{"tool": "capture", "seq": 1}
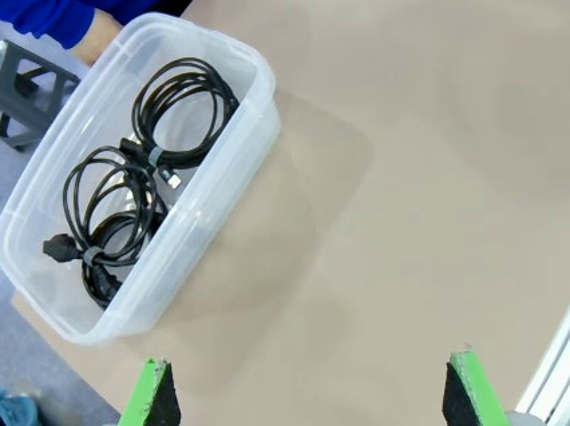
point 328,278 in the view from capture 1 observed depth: 0.483 m
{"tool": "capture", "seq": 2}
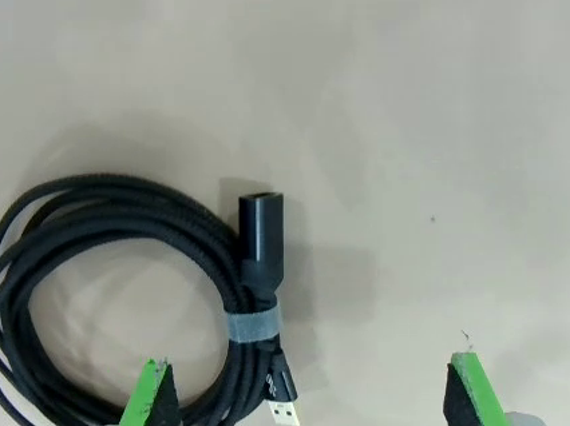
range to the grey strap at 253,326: 0.162 m
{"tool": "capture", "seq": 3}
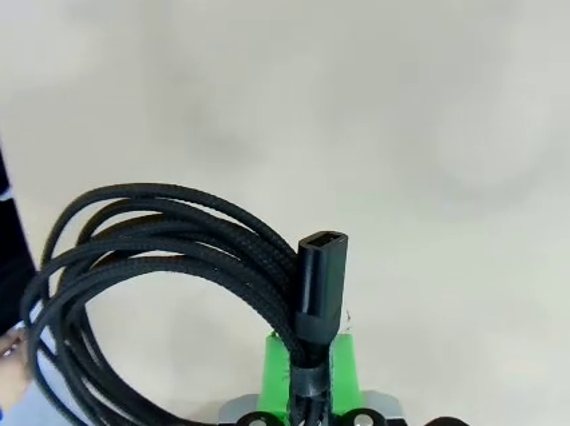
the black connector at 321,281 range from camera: 0.130 m
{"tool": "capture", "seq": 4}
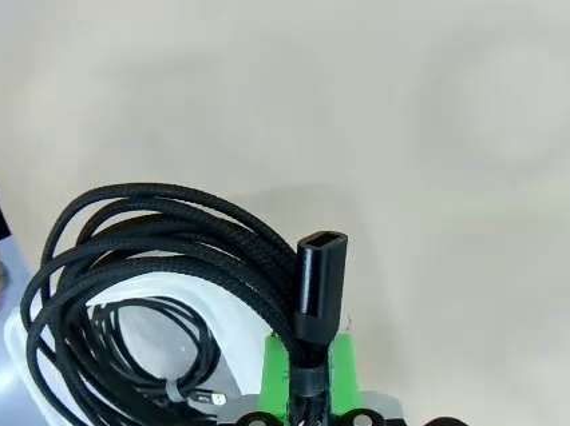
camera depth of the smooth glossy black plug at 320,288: 0.130 m
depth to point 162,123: 0.385 m
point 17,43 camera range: 0.386 m
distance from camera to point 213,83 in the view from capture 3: 0.350 m
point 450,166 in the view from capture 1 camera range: 0.478 m
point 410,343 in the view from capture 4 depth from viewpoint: 0.407 m
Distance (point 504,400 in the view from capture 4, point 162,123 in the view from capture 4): 0.401 m
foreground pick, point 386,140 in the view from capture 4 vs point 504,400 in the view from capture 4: point 386,140 in the view from capture 4
